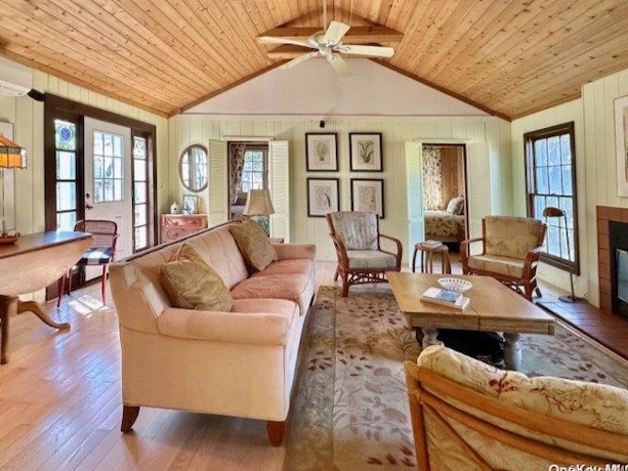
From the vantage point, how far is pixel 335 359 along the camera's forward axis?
2545 millimetres

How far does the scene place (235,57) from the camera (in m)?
4.97

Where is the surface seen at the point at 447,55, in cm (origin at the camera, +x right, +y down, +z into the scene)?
(173, -233, 448)

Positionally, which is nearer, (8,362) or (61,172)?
(8,362)

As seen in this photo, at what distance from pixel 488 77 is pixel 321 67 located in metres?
2.57

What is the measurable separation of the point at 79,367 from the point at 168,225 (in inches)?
139

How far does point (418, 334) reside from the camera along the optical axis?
2.80 m

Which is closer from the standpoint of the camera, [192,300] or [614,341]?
[192,300]

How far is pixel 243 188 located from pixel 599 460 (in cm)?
745

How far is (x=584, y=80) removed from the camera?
3.57 meters

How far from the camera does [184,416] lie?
76.0 inches

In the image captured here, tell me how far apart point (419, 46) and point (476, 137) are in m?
1.95

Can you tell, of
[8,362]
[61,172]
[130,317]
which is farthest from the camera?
[61,172]

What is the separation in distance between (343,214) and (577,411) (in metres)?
3.94

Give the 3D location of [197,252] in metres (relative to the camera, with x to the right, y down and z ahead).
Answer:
(-0.77, 0.11, 2.29)

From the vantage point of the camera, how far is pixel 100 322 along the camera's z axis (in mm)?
3300

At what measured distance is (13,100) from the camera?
3409mm

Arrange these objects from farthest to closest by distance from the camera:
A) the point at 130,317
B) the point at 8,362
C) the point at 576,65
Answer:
1. the point at 576,65
2. the point at 8,362
3. the point at 130,317

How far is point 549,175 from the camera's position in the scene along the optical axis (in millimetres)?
4659

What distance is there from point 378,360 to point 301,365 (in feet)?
1.82

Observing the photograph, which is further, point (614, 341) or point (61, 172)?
point (61, 172)

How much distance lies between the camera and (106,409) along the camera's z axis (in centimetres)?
199

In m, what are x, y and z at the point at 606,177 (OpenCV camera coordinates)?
(2.97, -0.59, 3.50)
